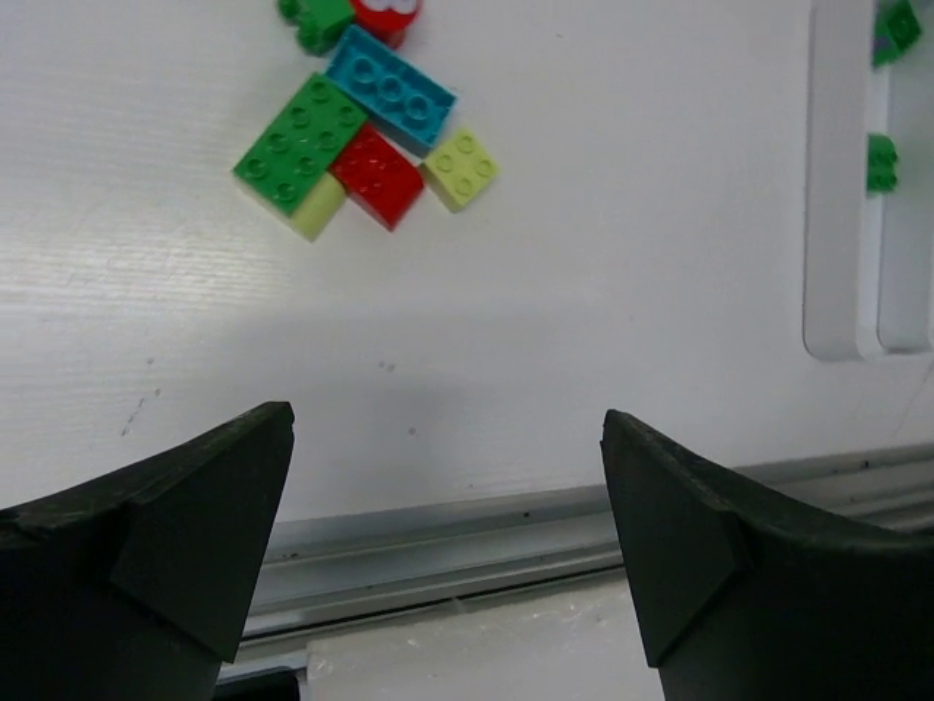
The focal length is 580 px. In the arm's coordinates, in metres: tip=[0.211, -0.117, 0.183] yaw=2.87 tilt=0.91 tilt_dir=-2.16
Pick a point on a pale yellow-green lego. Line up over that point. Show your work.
Pale yellow-green lego: at (326, 197)
Where the gripper would land: (337, 374)
Gap right in the image ≈ -0.009 m
Gap up in the image ≈ 0.091 m
Image right, in the arm's axes = (cos(yaw), sin(yaw)) = (cos(2.87), sin(2.87)) = (-0.963, 0.268)
Image up, in the arm's axes = (-sin(yaw), cos(yaw)) = (-0.268, -0.963)
Move = gap right × image right + gap up × image up = -0.009 × (-0.963, 0.268) + 0.091 × (-0.268, -0.963) = (-0.016, -0.090) m
Goal = tip + move = (0.211, -0.117) + (-0.016, -0.090) = (0.195, -0.207) m
Distance to move = √((-0.016)² + (-0.090)²) = 0.091 m
Lined up before moving (within 0.02 m)? 0.091 ≥ 0.02, so no
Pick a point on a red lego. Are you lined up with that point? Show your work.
Red lego: at (384, 183)
Where the gripper would land: (337, 374)
Gap right in the image ≈ 0.020 m
Gap up in the image ≈ 0.100 m
Image right, in the arm's axes = (cos(yaw), sin(yaw)) = (cos(2.87), sin(2.87)) = (-0.963, 0.268)
Image up, in the arm's axes = (-sin(yaw), cos(yaw)) = (-0.268, -0.963)
Move = gap right × image right + gap up × image up = 0.020 × (-0.963, 0.268) + 0.100 × (-0.268, -0.963) = (-0.046, -0.091) m
Goal = tip + move = (0.211, -0.117) + (-0.046, -0.091) = (0.165, -0.208) m
Distance to move = √((-0.046)² + (-0.091)²) = 0.102 m
Lined up (within 0.02 m)? 0.102 ≥ 0.02, so no
